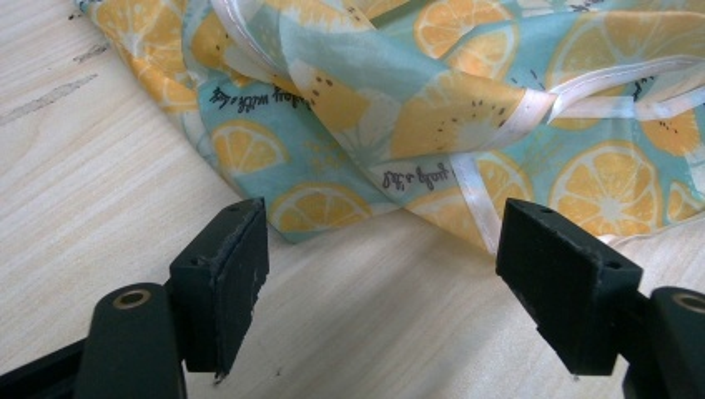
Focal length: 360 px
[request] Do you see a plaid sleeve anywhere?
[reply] No
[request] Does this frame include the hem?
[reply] Yes
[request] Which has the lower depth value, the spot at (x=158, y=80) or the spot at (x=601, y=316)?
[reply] The spot at (x=601, y=316)
